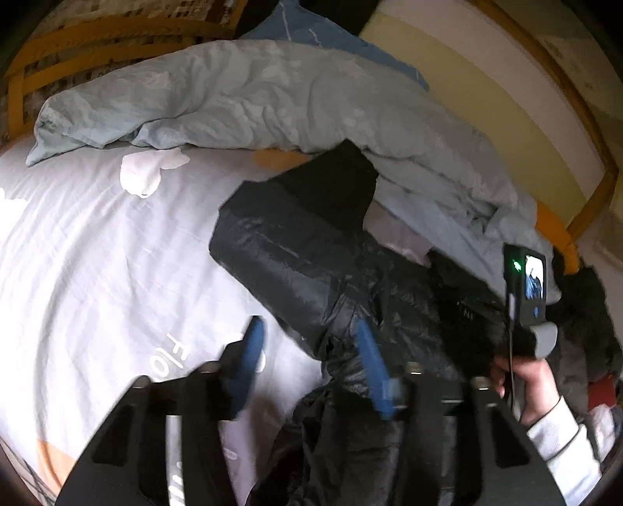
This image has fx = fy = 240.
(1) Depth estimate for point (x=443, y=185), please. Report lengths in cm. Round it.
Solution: 51 cm
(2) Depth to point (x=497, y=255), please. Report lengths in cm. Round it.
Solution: 45 cm
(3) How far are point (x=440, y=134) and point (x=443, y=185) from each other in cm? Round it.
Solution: 14 cm
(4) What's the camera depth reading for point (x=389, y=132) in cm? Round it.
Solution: 45 cm
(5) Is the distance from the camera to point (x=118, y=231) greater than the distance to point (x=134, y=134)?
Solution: no
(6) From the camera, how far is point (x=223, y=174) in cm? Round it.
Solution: 32 cm
